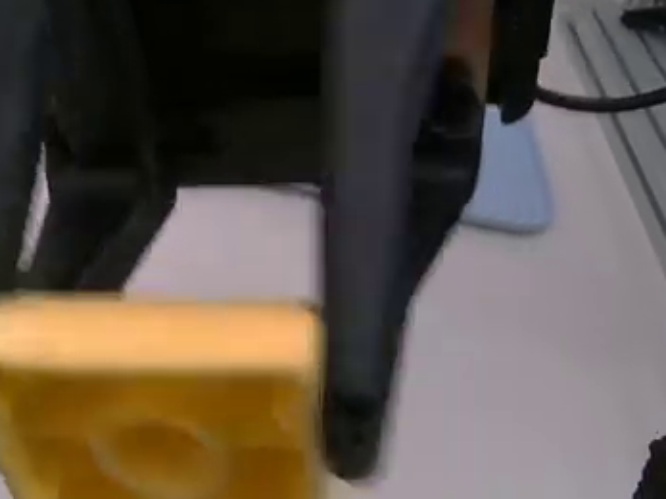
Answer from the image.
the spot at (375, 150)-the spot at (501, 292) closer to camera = the spot at (375, 150)
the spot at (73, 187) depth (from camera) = 0.121 m
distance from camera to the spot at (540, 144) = 0.680 m
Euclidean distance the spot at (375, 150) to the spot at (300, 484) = 0.031 m
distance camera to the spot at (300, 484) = 0.068 m
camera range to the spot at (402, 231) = 0.070 m
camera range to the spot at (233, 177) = 0.140 m
